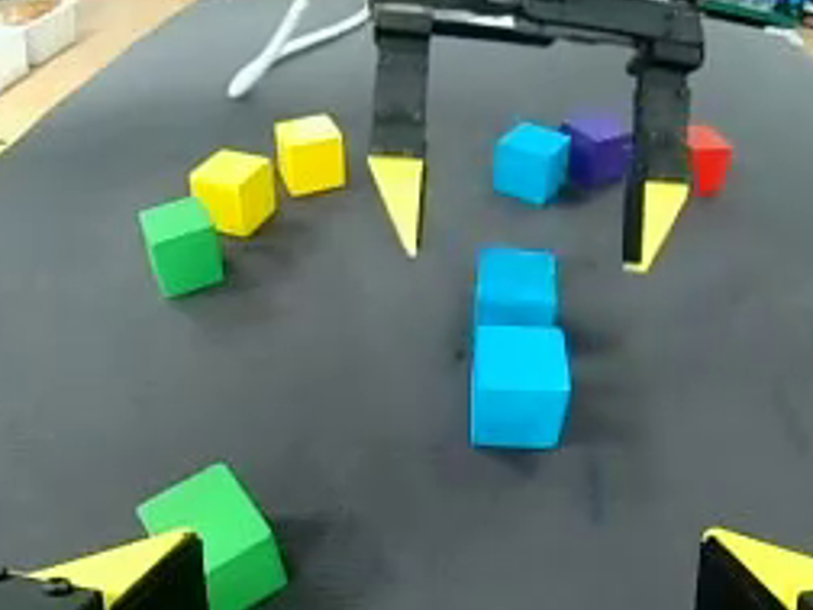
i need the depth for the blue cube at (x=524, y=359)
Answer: I'd estimate 22.4 centimetres.
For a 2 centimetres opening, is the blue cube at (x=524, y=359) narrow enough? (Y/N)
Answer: N
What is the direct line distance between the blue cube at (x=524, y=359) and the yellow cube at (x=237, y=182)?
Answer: Estimated: 16.8 centimetres.
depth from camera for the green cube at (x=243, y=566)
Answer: Depth: 16.4 centimetres.
